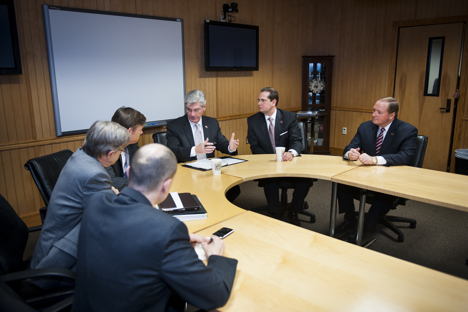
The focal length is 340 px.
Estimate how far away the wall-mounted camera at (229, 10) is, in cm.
480.5
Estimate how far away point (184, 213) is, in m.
1.94
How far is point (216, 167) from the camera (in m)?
2.68
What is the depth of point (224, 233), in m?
1.75
